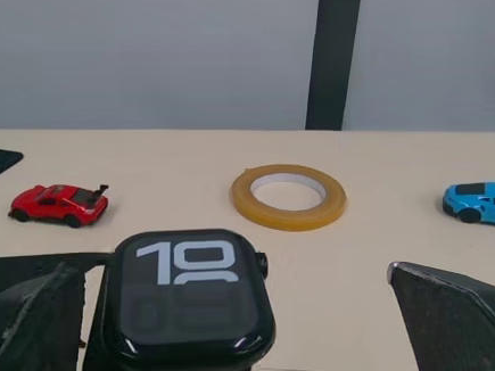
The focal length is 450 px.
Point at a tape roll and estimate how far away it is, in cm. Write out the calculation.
Position in the image: (287, 220)
Edge pixels: (231, 197), (345, 197)
Size in pixels = 345 - 231 = 114 px
Actual size ~ 11.4 cm
Depth = focal length * actual size / size in pixels = 450 * 11.4 / 114 = 45.0 cm
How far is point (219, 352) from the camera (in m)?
0.093
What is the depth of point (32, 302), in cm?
7.5
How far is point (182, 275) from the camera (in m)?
0.112
